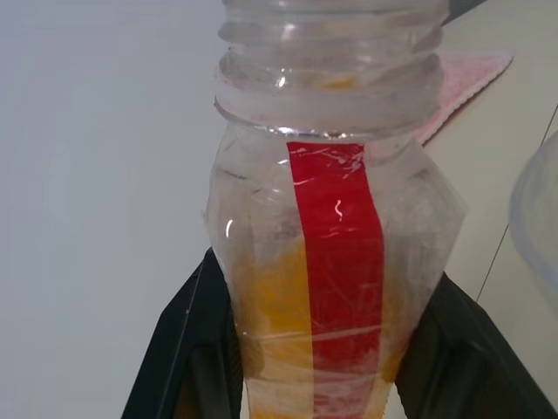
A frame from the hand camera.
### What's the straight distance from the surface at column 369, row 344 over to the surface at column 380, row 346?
~0.1 in

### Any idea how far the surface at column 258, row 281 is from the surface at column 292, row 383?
I get 0.9 in.

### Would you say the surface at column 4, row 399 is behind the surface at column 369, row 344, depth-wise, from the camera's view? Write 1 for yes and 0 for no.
1

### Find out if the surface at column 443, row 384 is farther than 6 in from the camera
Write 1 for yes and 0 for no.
0

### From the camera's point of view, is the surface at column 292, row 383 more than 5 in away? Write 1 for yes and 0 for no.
0

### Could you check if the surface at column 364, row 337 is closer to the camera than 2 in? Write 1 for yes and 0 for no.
0

